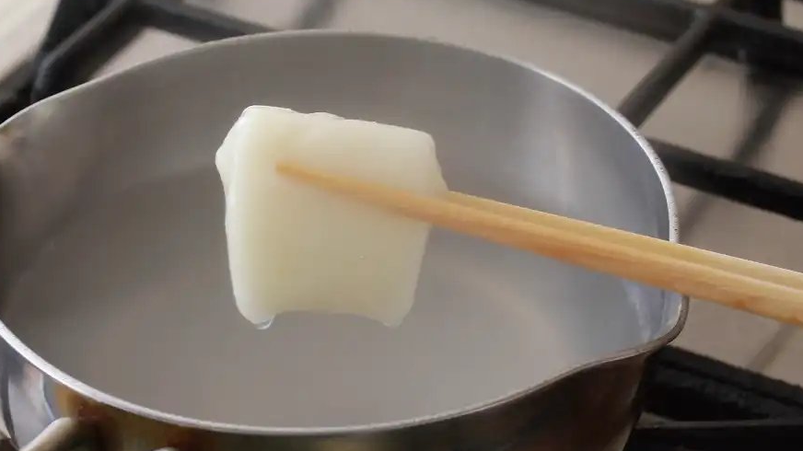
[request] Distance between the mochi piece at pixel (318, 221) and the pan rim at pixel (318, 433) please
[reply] roughly 102 millimeters
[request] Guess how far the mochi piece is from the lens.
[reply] roughly 434 millimeters
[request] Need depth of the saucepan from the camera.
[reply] roughly 464 millimeters
